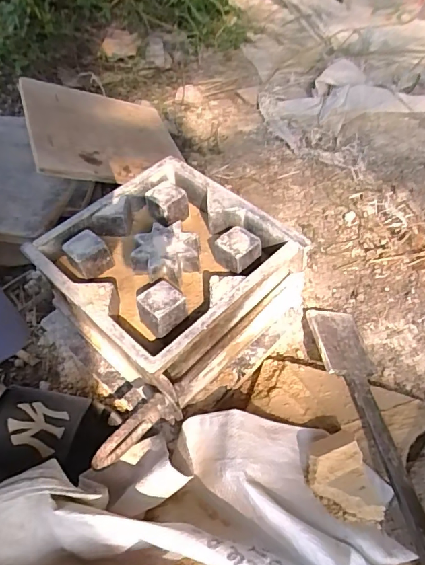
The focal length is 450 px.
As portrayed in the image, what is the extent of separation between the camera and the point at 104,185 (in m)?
0.675

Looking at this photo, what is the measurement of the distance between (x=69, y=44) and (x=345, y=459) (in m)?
0.996

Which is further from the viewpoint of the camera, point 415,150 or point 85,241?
point 415,150

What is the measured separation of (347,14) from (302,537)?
1258mm

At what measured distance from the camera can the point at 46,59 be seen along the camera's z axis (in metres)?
0.977

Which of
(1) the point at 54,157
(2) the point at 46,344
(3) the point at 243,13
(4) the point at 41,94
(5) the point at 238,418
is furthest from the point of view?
(3) the point at 243,13

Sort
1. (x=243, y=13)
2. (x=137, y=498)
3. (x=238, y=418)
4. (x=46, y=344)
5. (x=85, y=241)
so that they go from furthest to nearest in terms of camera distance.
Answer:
(x=243, y=13)
(x=46, y=344)
(x=85, y=241)
(x=238, y=418)
(x=137, y=498)

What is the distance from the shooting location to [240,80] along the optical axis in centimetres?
97.4

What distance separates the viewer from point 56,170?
63.8 centimetres

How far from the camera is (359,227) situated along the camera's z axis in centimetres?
68.9

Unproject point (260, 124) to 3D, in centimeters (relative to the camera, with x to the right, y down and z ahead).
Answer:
(9.5, -31.1, 87.8)

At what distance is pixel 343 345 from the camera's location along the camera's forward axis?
532 mm

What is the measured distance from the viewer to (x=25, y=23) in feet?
3.144

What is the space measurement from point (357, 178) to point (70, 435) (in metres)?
0.600

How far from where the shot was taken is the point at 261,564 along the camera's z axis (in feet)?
1.194

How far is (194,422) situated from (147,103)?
69.2 cm

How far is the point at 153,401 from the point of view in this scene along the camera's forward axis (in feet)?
1.415

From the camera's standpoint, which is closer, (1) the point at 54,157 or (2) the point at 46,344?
(2) the point at 46,344

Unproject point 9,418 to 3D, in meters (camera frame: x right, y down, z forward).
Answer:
(-0.199, 0.134, 0.437)

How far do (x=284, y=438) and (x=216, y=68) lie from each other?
2.832 feet

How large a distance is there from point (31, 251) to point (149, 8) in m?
0.827

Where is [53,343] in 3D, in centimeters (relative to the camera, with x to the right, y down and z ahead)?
(-20.7, 8.0, 58.2)

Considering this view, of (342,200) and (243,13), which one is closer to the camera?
(342,200)
